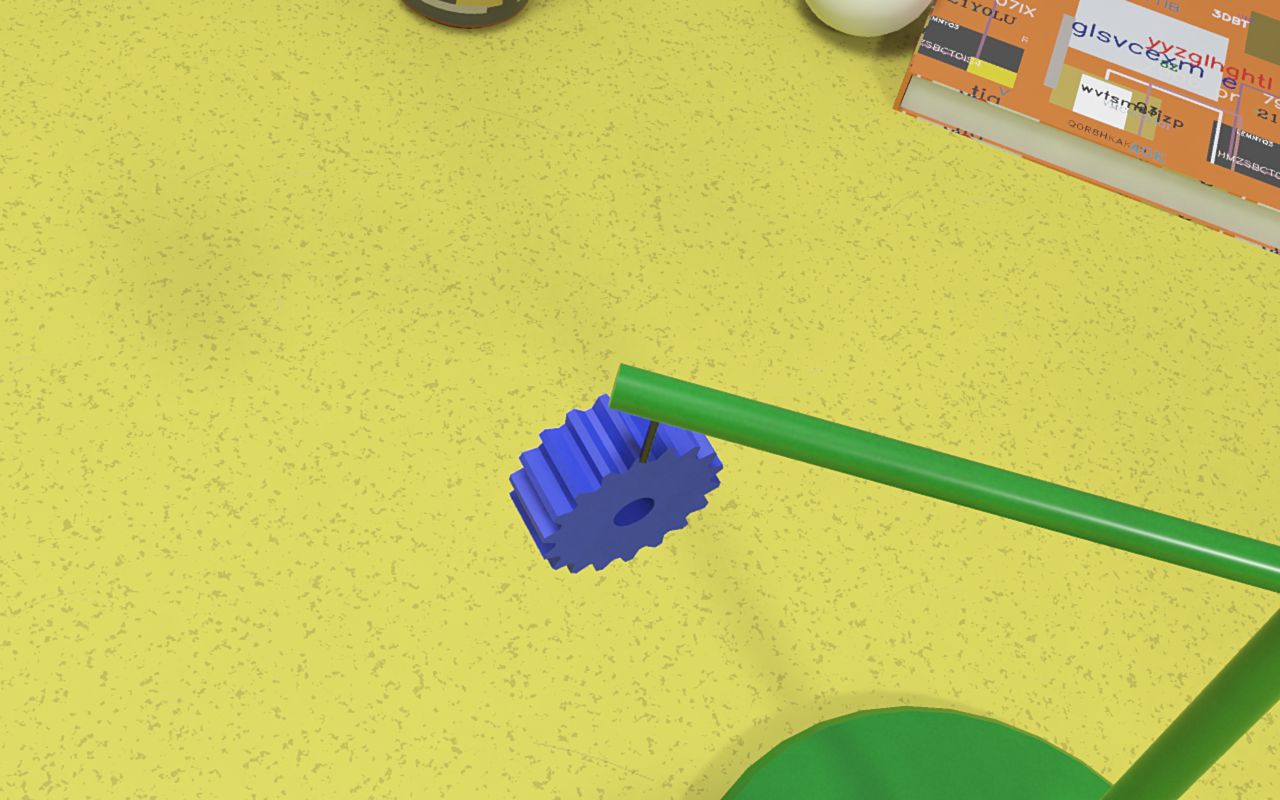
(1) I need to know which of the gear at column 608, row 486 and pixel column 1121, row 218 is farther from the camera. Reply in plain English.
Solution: Pixel column 1121, row 218, I'd say.
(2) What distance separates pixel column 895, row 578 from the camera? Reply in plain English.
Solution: Depth: 0.51 m.
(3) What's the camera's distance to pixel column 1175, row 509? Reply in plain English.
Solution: Depth: 0.55 m.
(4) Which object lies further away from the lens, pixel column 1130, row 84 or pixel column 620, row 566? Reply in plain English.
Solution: Pixel column 1130, row 84 is further.
